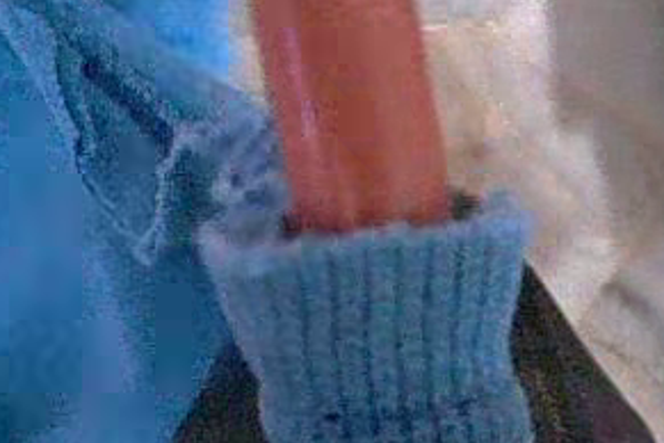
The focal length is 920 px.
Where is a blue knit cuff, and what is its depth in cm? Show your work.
Location: (375, 329)
Opposite edges: (244, 354), (508, 333)
Apparent size = sqrt((508 - 244)^2 + (354 - 333)^2) = 265 px
True size ≈ 1.7 cm
Depth = focal length * true size / apparent size = 920 * 1.7 / 265 = 5.9 cm
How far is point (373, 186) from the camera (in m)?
0.058
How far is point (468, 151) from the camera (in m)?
0.817
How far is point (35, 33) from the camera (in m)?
0.097
